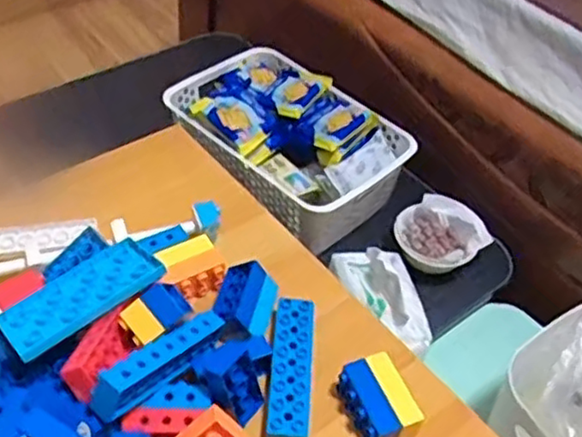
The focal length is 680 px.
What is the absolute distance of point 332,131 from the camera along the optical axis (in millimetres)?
895

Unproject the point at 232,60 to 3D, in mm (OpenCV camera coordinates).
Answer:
(-89, -241, 1039)

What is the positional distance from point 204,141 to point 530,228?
18.15 inches

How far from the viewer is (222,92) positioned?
3.048 ft

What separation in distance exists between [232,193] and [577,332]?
38.8 cm

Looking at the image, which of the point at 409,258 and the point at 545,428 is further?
the point at 409,258

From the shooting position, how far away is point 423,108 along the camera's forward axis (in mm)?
1002

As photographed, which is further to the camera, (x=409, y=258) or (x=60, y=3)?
(x=60, y=3)

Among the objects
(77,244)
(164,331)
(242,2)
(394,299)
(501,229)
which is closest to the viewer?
(164,331)

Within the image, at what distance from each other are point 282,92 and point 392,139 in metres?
0.168

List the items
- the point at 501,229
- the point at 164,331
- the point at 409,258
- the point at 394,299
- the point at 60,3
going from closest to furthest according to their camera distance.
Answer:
1. the point at 164,331
2. the point at 394,299
3. the point at 409,258
4. the point at 501,229
5. the point at 60,3

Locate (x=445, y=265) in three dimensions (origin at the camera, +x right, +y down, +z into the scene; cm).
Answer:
(19.9, 6.0, 88.0)

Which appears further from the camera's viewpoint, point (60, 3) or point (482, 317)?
point (60, 3)

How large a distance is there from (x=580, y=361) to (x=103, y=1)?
1670mm

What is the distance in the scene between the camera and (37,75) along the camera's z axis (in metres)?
1.780

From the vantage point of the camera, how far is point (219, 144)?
2.901 feet

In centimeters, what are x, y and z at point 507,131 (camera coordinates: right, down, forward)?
(29.3, -11.7, 92.4)

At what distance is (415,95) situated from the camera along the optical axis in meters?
1.000

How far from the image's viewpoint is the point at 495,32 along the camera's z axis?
3.011ft

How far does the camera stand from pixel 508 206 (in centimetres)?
95.5

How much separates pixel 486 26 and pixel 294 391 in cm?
60.9

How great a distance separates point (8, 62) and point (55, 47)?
5.05 inches

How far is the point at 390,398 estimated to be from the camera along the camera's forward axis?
0.532 m
